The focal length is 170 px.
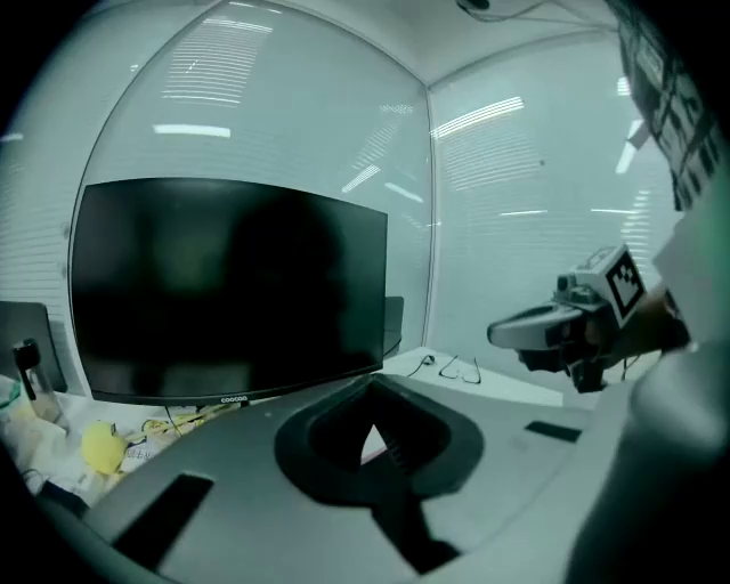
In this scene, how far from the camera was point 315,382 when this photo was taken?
0.300 m

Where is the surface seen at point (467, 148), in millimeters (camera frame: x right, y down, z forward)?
(472, -677, 611)

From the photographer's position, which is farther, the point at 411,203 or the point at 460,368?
the point at 411,203

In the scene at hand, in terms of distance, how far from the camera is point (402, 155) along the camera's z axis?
2.090 ft

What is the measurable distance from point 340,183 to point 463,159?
624 mm

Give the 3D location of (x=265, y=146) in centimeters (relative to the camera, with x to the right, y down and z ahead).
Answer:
(-27.8, -39.4, 34.4)

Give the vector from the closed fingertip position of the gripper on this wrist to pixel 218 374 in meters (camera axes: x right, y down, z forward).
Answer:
(-0.245, 0.080, 0.097)

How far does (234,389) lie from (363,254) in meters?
0.341

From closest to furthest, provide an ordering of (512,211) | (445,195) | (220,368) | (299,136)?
(220,368) → (299,136) → (512,211) → (445,195)

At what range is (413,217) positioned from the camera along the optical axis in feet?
2.315

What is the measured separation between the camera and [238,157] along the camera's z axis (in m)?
0.313

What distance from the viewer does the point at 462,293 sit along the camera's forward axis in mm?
688

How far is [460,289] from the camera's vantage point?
69.7cm

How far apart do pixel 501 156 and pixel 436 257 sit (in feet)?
1.778

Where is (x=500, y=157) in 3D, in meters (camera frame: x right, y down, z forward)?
(0.553, -0.557, 0.503)

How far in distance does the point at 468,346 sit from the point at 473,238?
17.91 inches

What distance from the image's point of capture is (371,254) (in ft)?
1.164

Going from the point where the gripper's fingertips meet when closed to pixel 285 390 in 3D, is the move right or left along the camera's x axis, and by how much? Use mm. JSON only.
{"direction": "left", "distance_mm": 156}

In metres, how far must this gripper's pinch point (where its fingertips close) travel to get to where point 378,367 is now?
0.303

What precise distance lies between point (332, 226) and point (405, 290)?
1.589 ft

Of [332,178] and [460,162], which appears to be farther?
[460,162]

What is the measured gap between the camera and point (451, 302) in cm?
72.9

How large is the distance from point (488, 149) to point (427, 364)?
0.956 metres

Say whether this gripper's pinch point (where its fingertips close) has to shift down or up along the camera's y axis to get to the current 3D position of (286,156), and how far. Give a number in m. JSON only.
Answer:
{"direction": "up", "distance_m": 0.431}

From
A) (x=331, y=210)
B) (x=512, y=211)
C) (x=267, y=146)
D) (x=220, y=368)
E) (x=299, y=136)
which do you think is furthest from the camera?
(x=512, y=211)

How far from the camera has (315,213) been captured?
285mm
